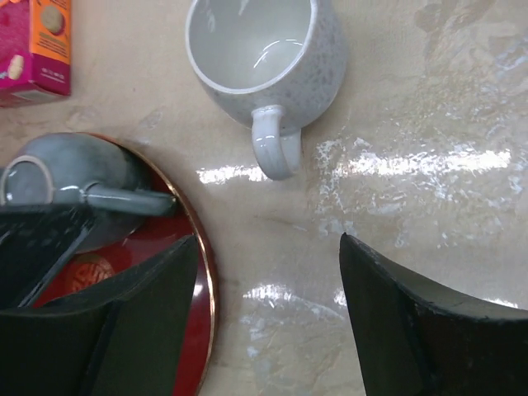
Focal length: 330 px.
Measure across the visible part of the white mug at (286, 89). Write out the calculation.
Real size ≈ 8.3 cm
Endpoints: (205, 89), (337, 89)
Apparent size = 337 − 205 = 132 px
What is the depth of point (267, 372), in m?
0.265
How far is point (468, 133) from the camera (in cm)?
21.7
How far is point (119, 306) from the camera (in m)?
0.074
